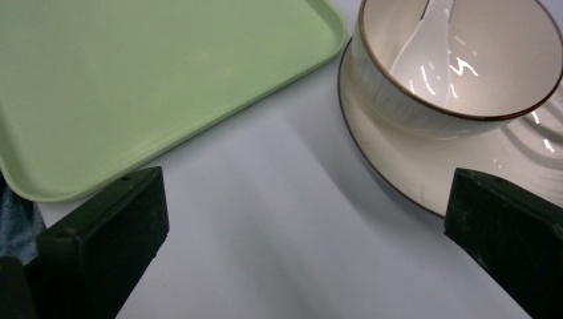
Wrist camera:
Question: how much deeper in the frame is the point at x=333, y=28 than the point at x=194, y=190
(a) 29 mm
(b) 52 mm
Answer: (b) 52 mm

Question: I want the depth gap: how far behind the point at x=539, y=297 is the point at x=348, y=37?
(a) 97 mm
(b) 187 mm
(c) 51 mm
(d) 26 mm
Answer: (b) 187 mm

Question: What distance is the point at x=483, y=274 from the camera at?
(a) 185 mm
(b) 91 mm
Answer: (a) 185 mm

